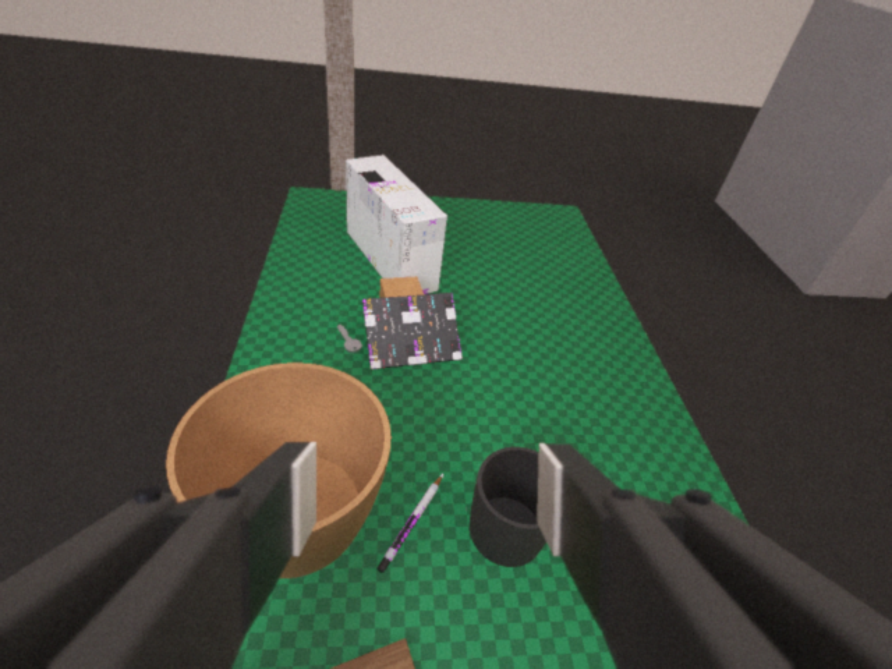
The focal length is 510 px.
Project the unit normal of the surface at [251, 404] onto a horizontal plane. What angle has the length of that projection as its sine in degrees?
81°.
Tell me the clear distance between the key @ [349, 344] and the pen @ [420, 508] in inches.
7 inches.
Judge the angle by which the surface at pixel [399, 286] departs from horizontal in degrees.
0°.
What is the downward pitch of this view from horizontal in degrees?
41°.
